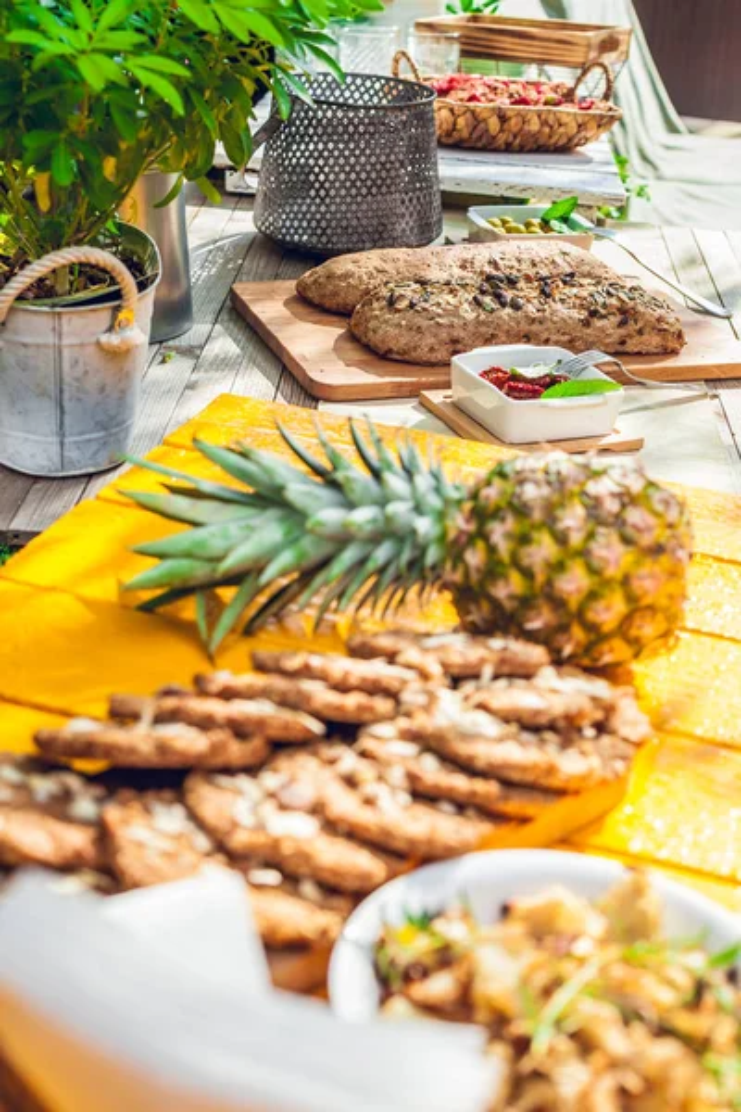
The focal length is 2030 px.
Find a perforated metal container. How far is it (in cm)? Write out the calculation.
Location: (352, 167)
Edge pixels: (265, 234), (434, 99)
Span in the image = √((434 - 265)² + (234 - 99)²) = 216 px
True span ≈ 19.5 cm
Distance = focal length × true span / span in the image = 2030 × 19.5 / 216 = 183.3 cm
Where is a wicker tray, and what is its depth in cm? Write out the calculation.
Location: (521, 119)
Edge pixels: (395, 75), (617, 119)
Span in the image = √((617 - 395)² + (119 - 75)²) = 226 px
True span ≈ 24.0 cm
Distance = focal length × true span / span in the image = 2030 × 24.0 / 226 = 215.6 cm
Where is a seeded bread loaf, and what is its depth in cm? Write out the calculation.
Location: (441, 265)
Edge pixels: (297, 284), (593, 254)
Span in the image = √((593 - 297)² + (284 - 254)²) = 298 px
True span ≈ 25.0 cm
Distance = focal length × true span / span in the image = 2030 × 25.0 / 298 = 170.3 cm
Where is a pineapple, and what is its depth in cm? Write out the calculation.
Location: (428, 536)
Edge pixels: (134, 497), (684, 564)
Span in the image = √((684 - 134)² + (564 - 497)²) = 554 px
True span ≈ 31.9 cm
Distance = focal length × true span / span in the image = 2030 × 31.9 / 554 = 116.9 cm
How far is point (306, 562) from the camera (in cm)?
117.1
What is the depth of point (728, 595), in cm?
127.6
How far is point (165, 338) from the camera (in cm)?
169.7
